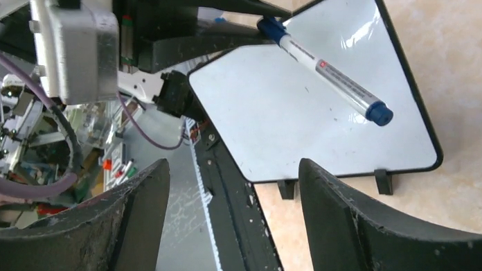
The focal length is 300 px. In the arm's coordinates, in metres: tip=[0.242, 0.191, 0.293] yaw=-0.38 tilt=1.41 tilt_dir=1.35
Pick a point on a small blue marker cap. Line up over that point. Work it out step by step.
Small blue marker cap: pixel (378, 114)
Spot straight below the gripper: (415, 224)
Offset right in the image ~ 0.063 m (measured parallel to the ground, though from here the point appears left of the landing spot)
Offset up in the image ~ 0.015 m
Image right, in the arm's axes = (cos(yaw), sin(yaw)) = (cos(-0.38), sin(-0.38)) = (0.929, -0.371)
Image up, in the arm's axes = (-sin(yaw), cos(yaw)) = (0.371, 0.929)
Move = offset right * image right + offset up * image up = 0.063 * (0.929, -0.371) + 0.015 * (0.371, 0.929) = (0.064, -0.009) m
Goal = tip + move = (0.242, 0.191) + (0.064, -0.009) = (0.306, 0.182) m
Distance to move = sqrt(0.064**2 + (-0.009)**2) = 0.065 m
Lined up before moving (within 0.02 m)? 0.065 >= 0.02, so no
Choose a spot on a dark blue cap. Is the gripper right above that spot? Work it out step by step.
Dark blue cap: pixel (270, 26)
Spot straight below the gripper: (415, 224)
Offset right in the image ~ 0.002 m
Offset up in the image ~ 0.115 m
Image right, in the arm's axes = (cos(yaw), sin(yaw)) = (cos(-0.38), sin(-0.38)) = (0.929, -0.371)
Image up, in the arm's axes = (-sin(yaw), cos(yaw)) = (0.371, 0.929)
Move = offset right * image right + offset up * image up = 0.002 * (0.929, -0.371) + 0.115 * (0.371, 0.929) = (0.045, 0.106) m
Goal = tip + move = (0.242, 0.191) + (0.045, 0.106) = (0.287, 0.297) m
Distance to move = sqrt(0.045**2 + 0.106**2) = 0.115 m
Lined up (within 0.02 m)? 0.115 >= 0.02, so no
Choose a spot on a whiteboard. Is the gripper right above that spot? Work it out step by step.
Whiteboard: pixel (282, 118)
Spot straight below the gripper: (415, 224)
Offset right in the image ~ -0.102 m
Offset up in the image ~ 0.134 m
Image right, in the arm's axes = (cos(yaw), sin(yaw)) = (cos(-0.38), sin(-0.38)) = (0.929, -0.371)
Image up, in the arm's axes = (-sin(yaw), cos(yaw)) = (0.371, 0.929)
Move = offset right * image right + offset up * image up = -0.102 * (0.929, -0.371) + 0.134 * (0.371, 0.929) = (-0.045, 0.162) m
Goal = tip + move = (0.242, 0.191) + (-0.045, 0.162) = (0.197, 0.353) m
Distance to move = sqrt((-0.045)**2 + 0.162**2) = 0.168 m
Lined up (within 0.02 m)? 0.168 >= 0.02, so no
